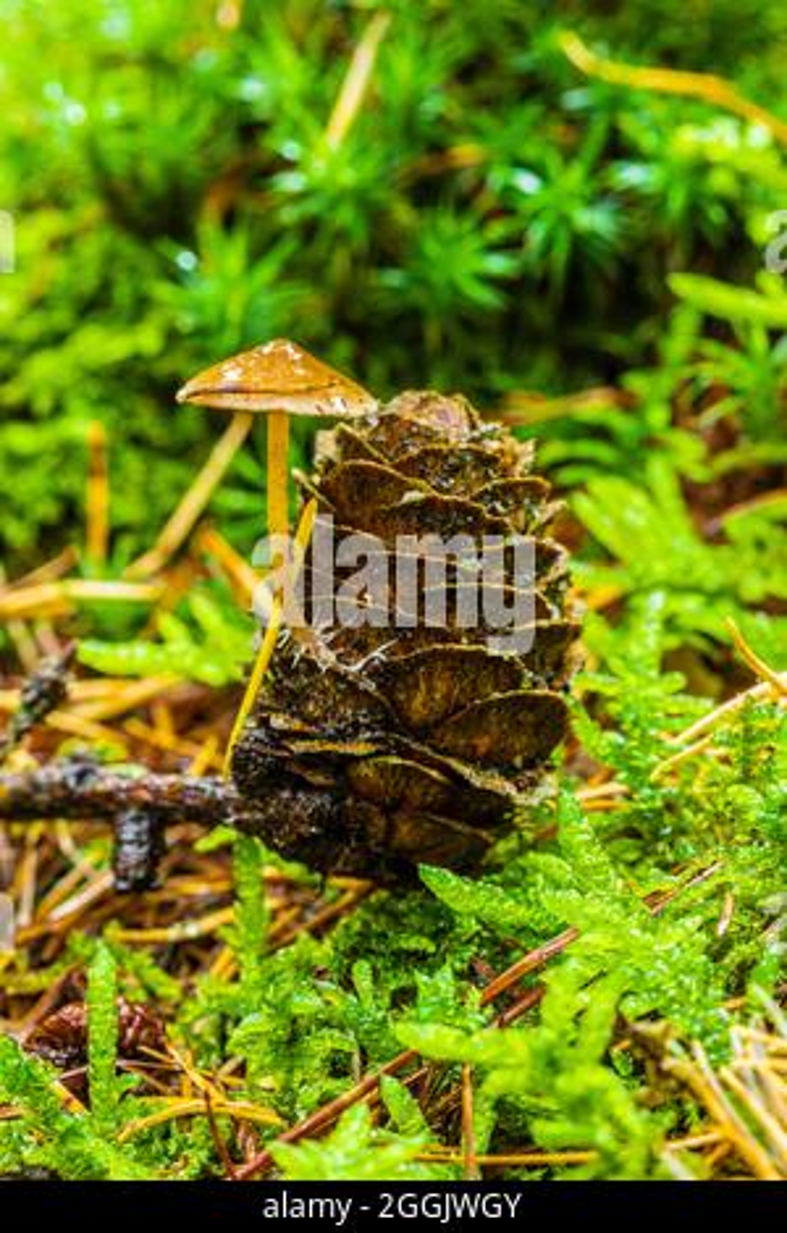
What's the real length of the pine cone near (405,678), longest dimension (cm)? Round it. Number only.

3

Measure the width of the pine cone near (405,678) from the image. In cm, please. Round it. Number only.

2

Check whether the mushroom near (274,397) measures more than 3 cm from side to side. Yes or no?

No

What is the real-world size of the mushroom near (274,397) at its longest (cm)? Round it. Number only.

3

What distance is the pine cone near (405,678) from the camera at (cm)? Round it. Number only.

13

